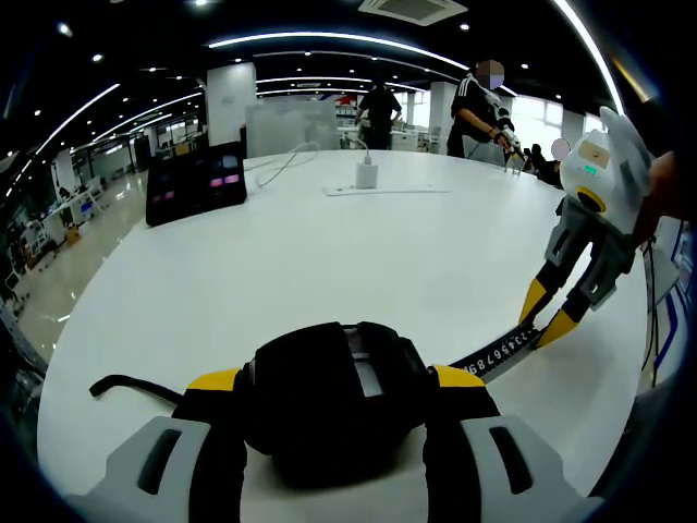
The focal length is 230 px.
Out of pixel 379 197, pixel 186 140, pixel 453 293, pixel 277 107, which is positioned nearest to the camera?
pixel 453 293

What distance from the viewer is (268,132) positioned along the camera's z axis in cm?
93.8

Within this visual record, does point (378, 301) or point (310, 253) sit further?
point (310, 253)

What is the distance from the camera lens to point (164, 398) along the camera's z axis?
10.5cm

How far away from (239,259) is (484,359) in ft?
0.912

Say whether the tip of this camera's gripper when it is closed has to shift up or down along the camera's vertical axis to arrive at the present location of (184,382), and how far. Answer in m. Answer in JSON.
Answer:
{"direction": "down", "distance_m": 0.034}

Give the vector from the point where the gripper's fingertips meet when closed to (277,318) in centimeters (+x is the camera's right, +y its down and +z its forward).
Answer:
(-6.1, -1.1, 7.9)

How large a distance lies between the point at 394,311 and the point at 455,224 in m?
0.240

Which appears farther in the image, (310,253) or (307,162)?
(307,162)

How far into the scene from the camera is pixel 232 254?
0.901ft

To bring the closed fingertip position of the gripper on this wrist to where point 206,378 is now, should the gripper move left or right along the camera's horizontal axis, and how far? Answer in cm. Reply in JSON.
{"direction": "left", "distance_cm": 6.3}

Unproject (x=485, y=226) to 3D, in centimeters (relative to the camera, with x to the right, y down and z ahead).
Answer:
(26.7, -7.4, 36.7)

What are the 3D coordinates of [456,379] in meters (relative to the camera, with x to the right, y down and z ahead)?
(0.049, 0.049, 0.081)

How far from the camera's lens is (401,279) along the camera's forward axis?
9.49 inches

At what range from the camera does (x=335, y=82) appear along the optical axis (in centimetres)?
485.2

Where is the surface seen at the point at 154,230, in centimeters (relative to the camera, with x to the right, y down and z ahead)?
(-37.9, -7.1, 34.5)

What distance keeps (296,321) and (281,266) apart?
85 mm

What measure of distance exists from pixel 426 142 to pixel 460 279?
18.975ft

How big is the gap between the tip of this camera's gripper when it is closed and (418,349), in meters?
0.080

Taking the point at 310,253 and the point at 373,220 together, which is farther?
the point at 373,220

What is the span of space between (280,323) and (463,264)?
0.745 feet

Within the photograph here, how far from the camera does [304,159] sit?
30.58 inches

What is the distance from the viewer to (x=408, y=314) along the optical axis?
201 mm

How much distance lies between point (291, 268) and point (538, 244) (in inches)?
17.55

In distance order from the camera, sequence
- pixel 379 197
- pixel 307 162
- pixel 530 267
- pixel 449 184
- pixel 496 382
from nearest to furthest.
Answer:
pixel 496 382, pixel 530 267, pixel 379 197, pixel 449 184, pixel 307 162

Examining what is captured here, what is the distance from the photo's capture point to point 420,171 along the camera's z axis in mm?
686

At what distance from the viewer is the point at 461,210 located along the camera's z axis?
41.5 centimetres
